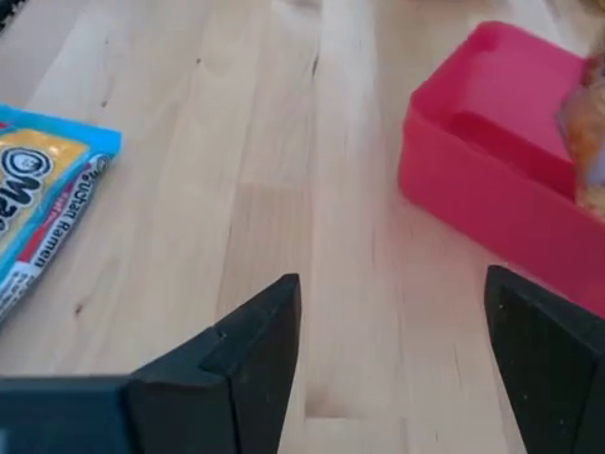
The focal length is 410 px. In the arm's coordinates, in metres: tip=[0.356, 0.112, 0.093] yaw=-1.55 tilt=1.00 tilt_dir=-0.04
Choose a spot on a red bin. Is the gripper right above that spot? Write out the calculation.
Red bin: at (498, 203)
Where the gripper would land: (346, 395)
Error right in the picture ≈ 0.075 m
Error up in the picture ≈ 0.086 m
Picture right, in the arm's axes = (cos(yaw), sin(yaw)) = (cos(-1.55), sin(-1.55)) = (0.021, -1.000)
Picture up, in the arm's axes = (-sin(yaw), cos(yaw)) = (1.000, 0.021)
Move = error right × picture right + error up × picture up = 0.075 × (0.021, -1.000) + 0.086 × (1.000, 0.021) = (0.088, -0.073) m
New position = tip + move = (0.356, 0.112) + (0.088, -0.073) = (0.444, 0.039) m
Length of the move = √(0.088² + (-0.073)²) = 0.114 m
Lined up (within 0.02 m)? 0.114 ≥ 0.02, so no
